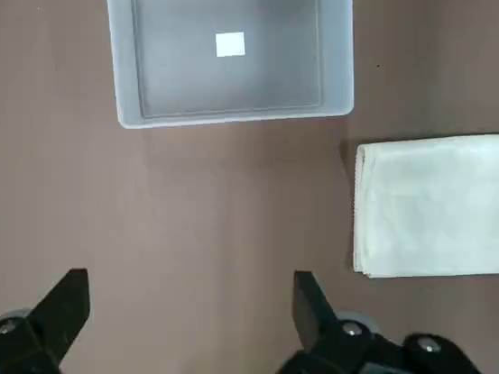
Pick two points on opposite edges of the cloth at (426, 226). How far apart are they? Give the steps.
Actual span ≈ 22.8 cm
Opposite edges: (426, 140), (426, 275)
Span in pixels = 275 - 140 = 135 px
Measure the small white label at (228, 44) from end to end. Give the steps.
Actual span ≈ 4.3 cm
Opposite edges: (217, 45), (244, 43)
Span in pixels = sqrt((244 - 217)^2 + (45 - 43)^2) = 27 px
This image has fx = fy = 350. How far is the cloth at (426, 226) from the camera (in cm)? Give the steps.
Distance from the camera = focal length * actual span / span in pixels = 350 * 22.8 / 135 = 59.1 cm
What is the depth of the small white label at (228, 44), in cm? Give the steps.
Distance from the camera = focal length * actual span / span in pixels = 350 * 4.3 / 27 = 55.7 cm
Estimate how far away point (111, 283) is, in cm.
61.2
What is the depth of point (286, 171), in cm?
58.6
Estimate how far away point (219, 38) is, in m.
0.559
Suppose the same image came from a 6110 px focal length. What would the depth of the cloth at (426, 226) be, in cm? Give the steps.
Distance from the camera = focal length * actual span / span in pixels = 6110 * 22.8 / 135 = 1031.9 cm
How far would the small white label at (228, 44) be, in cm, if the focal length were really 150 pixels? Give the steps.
Distance from the camera = focal length * actual span / span in pixels = 150 * 4.3 / 27 = 23.9 cm
